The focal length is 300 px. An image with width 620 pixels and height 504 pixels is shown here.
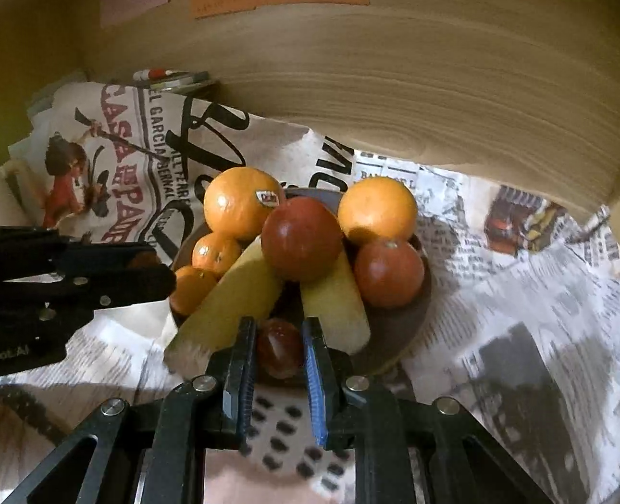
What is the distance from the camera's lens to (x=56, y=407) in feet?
0.426

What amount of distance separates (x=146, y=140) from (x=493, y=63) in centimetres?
34.8

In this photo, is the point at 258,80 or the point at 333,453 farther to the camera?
the point at 258,80

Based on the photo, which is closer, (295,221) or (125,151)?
(295,221)

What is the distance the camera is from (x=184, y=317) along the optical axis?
17.7cm

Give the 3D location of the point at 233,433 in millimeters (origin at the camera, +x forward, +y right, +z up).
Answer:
(63, -18, -46)

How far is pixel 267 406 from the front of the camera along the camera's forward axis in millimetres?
156

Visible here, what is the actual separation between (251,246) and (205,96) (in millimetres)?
228

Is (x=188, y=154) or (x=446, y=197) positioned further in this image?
(x=446, y=197)

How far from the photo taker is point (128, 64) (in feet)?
1.020

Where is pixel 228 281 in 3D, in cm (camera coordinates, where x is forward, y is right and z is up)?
(16.8, -4.7, -1.7)

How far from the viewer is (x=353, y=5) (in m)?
0.208

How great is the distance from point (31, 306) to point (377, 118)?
1.048 ft

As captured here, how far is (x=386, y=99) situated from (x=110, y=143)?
0.986ft

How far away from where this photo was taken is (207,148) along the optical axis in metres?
0.271

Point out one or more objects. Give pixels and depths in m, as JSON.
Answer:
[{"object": "plate", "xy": [390, 326], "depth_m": 0.182}, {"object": "small dark fruit", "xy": [279, 354], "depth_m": 0.109}]

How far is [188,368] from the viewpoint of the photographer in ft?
0.434

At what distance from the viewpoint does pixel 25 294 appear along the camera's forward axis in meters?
0.066
